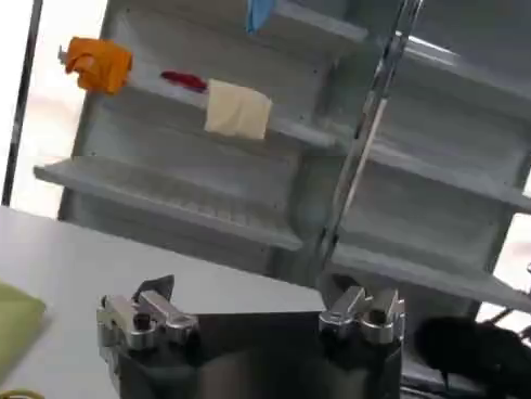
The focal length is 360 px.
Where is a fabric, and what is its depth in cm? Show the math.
Position in the image: (96, 59)
Opposite edges: (66, 59), (130, 71)
Apparent size = sqrt((130 - 66)**2 + (71 - 59)**2) = 65 px
Physical size ~ 19.4 cm
Depth = focal length * physical size / apparent size = 360 * 19.4 / 65 = 107.4 cm
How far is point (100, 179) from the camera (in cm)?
121.6
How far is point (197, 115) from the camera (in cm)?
148.1
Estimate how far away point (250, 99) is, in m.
1.124
